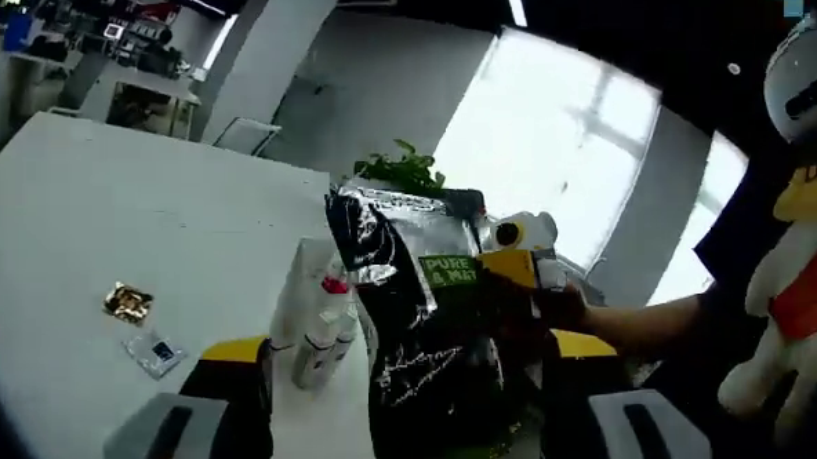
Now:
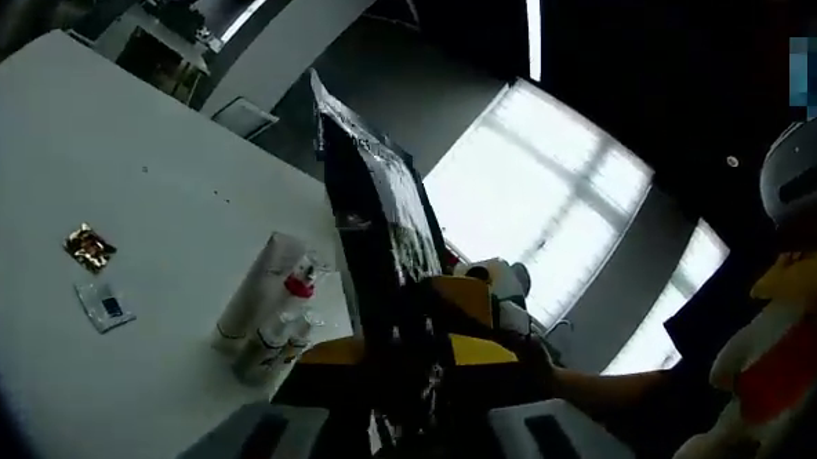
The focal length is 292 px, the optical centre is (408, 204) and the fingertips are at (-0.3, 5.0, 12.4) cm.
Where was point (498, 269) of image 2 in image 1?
[526, 223]
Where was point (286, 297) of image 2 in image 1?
[325, 297]
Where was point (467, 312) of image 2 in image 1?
[514, 280]
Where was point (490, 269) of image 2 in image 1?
[518, 224]
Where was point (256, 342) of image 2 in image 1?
[306, 348]
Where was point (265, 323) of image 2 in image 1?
[311, 327]
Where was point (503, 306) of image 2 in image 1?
[541, 265]
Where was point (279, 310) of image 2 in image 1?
[321, 312]
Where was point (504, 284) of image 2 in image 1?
[534, 237]
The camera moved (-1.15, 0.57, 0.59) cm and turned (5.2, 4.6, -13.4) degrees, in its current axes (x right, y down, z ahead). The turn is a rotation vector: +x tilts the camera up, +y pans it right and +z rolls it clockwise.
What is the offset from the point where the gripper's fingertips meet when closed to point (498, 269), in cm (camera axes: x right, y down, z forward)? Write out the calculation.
Same point in image 1: (526, 223)
Lens distortion: small
Corrected for the turn = (526, 223) rotated by (-5.2, -4.6, 13.4) degrees = (491, 273)
Parallax in x = 491 - 498 = -7 px, too small to triangulate
Depth ~ 25.6 cm
Right of the camera ~ 8.4 cm
Down from the camera ~ 6.0 cm
Offset = (right, down, depth) - fingertips = (8.4, 6.0, 25.6) - (-0.3, 5.0, 12.4) = (8.7, 1.0, 13.2) cm
Between the fingers? no
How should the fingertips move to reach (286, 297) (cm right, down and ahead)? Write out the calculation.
Same point in image 1: (325, 297)
Lens distortion: too large to triangulate
Depth ~ 30.9 cm
Right of the camera ~ -14.3 cm
Down from the camera ~ 10.8 cm
Offset = (right, down, depth) - fingertips = (-14.3, 10.8, 30.9) - (-0.3, 5.0, 12.4) = (-14.0, 5.8, 18.5) cm
Between the fingers? no
